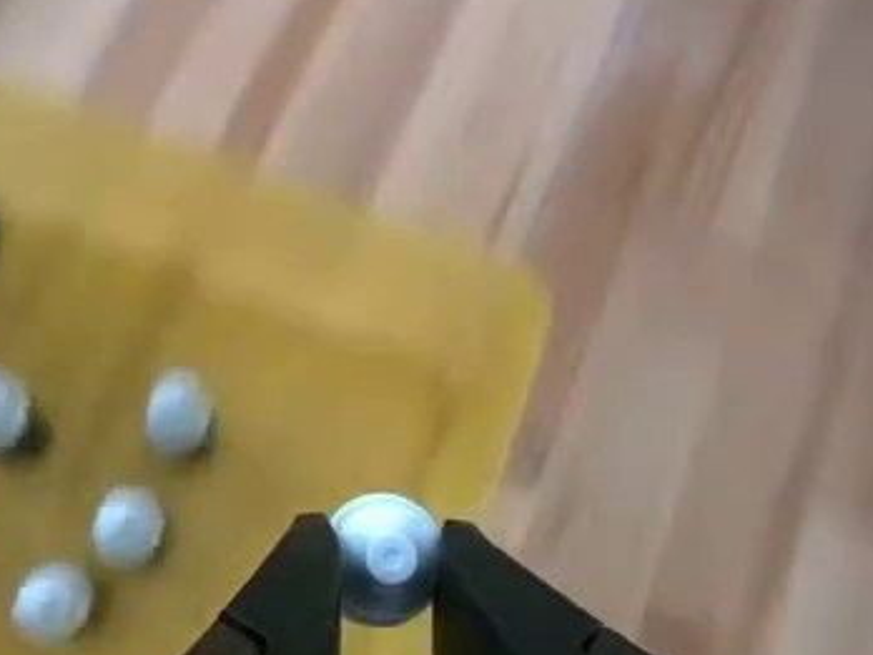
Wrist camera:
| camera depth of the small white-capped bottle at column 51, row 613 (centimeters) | 21.2 |
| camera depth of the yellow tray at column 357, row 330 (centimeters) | 27.8 |
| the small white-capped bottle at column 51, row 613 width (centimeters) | 1.9 |
